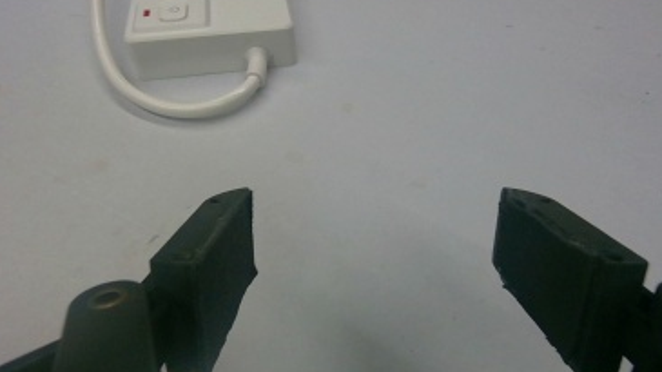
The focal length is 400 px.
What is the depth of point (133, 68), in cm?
22.0
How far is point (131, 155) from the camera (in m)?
0.18
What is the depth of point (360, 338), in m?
0.14
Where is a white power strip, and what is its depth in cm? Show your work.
Location: (207, 15)
Edge pixels: (127, 26), (291, 26)
Apparent span = 291 - 127 = 164 px
Actual span ≈ 8.4 cm
Depth = focal length · actual span / apparent span = 400 · 8.4 / 164 = 20.5 cm
